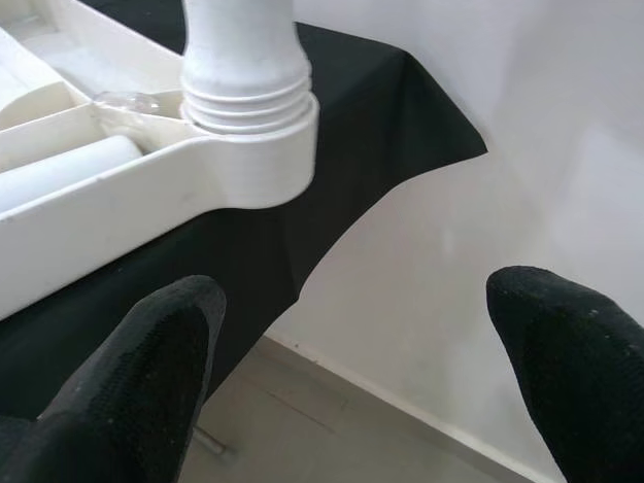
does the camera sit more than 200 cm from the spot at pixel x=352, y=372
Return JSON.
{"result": false}
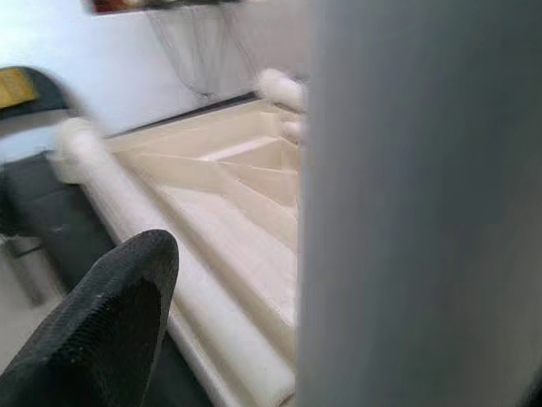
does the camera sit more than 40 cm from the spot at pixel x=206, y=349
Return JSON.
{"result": false}
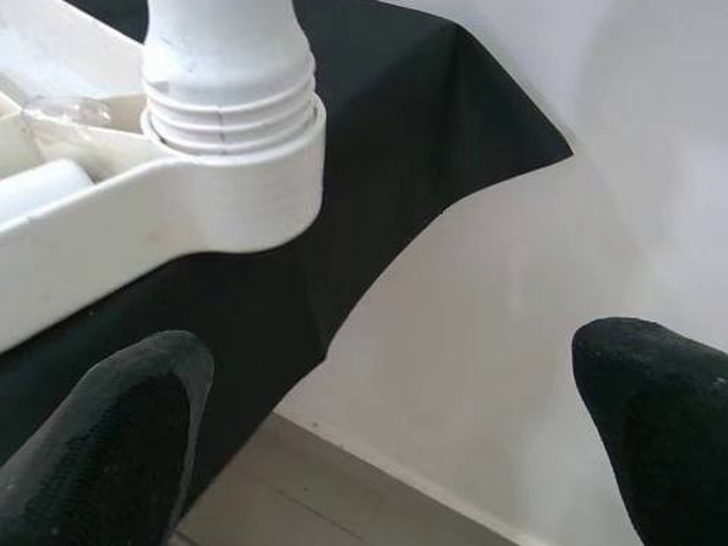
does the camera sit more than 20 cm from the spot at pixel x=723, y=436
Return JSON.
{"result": false}
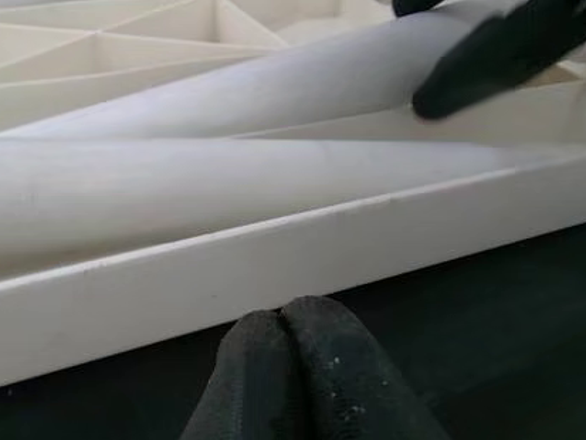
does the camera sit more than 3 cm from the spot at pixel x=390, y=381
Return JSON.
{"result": true}
